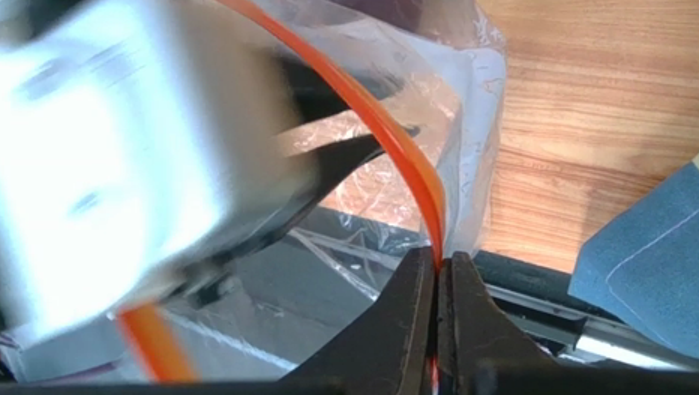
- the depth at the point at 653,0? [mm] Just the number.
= 258
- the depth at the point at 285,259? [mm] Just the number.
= 484
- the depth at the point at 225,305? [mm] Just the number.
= 556
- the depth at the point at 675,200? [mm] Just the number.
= 244
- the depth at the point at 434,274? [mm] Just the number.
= 126
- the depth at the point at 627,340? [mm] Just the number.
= 345
